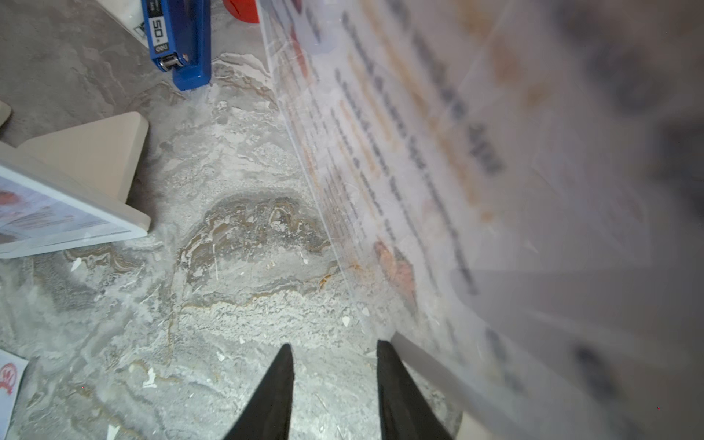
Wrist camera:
What's the z-distance of pixel x=91, y=234 from the camera in m? Answer: 0.199
Range to pixel x=151, y=48 in m? Answer: 0.192
Are the camera and pixel x=262, y=167 separated by more than 0.12 m? Answer: Yes.
Could you estimate how far pixel x=312, y=191 is from the camera in m? Answer: 0.185
Any idea how far pixel x=46, y=211 is from pixel x=91, y=234 in m? Answer: 0.035
How far into the scene is pixel x=46, y=211, counting from the camera in m? Answer: 0.168
